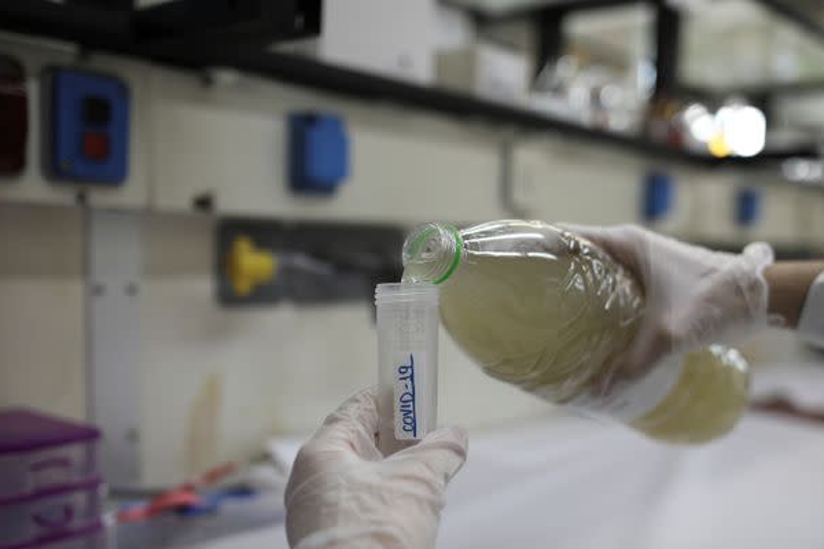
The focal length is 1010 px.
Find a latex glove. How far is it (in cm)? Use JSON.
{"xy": [364, 497], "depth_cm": 53.3}
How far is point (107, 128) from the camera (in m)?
0.879
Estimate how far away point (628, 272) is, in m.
0.788
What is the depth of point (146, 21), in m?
0.855
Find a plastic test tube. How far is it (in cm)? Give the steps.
Location: (407, 363)
Edges: (404, 446), (408, 283)
Size in the image = √((408 - 404)² + (446 - 283)²) = 163 px
True size ≈ 9.7 cm
Depth = focal length · true size / size in the image = 1010 · 9.7 / 163 = 60.1 cm
